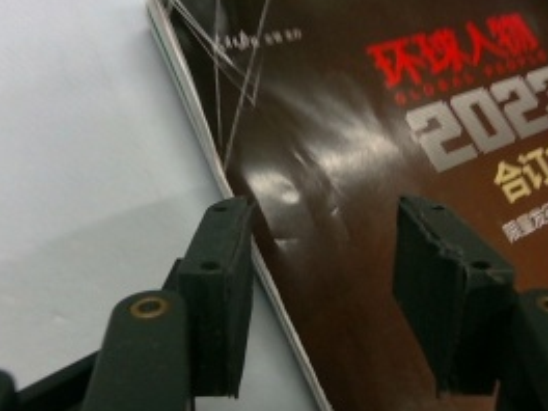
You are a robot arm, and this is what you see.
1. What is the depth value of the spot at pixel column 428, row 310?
The spot at pixel column 428, row 310 lies at roughly 8.2 cm from the camera.
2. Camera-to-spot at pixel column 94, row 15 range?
The spot at pixel column 94, row 15 appears at a camera distance of 14.3 cm.
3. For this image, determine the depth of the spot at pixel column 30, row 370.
In this image, the depth of the spot at pixel column 30, row 370 is roughly 10.5 cm.
